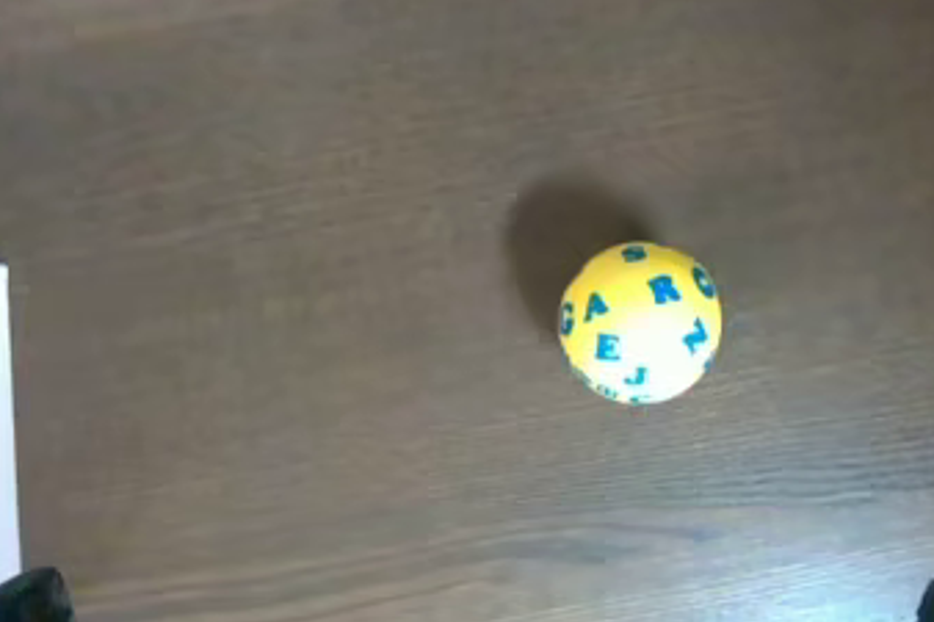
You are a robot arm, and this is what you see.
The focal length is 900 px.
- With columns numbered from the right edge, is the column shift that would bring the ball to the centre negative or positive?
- Positive.
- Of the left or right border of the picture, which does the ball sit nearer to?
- Right.
